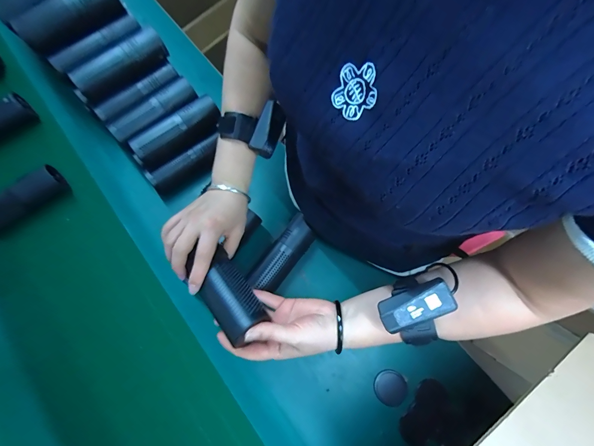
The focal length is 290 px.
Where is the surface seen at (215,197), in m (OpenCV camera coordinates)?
(-0.108, -0.033, 0.388)

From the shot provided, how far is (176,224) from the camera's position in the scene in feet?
1.23

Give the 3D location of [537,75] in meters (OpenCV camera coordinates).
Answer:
(0.110, -0.068, 0.135)

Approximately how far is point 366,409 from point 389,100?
1.582 feet

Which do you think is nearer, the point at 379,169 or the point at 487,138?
the point at 487,138

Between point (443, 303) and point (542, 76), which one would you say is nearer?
point (542, 76)

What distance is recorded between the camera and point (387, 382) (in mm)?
489

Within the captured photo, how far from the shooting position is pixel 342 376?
48.9 cm

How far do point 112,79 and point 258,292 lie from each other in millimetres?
477

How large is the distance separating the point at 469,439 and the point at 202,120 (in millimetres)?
678

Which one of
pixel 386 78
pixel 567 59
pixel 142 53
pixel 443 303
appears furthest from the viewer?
pixel 142 53

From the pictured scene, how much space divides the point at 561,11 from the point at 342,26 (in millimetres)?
113

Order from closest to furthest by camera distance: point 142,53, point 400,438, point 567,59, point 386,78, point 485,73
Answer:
point 567,59 → point 485,73 → point 386,78 → point 400,438 → point 142,53

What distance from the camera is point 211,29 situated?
3.949ft

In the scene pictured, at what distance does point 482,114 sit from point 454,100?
0.02m

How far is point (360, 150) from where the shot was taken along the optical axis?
209 mm

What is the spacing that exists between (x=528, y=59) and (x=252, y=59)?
319 millimetres

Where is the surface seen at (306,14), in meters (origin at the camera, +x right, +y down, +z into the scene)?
(0.006, -0.146, 0.206)

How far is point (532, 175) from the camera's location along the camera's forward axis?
154 millimetres

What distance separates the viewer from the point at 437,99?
0.545ft

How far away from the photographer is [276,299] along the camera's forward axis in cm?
39.0

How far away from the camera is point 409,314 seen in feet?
0.93
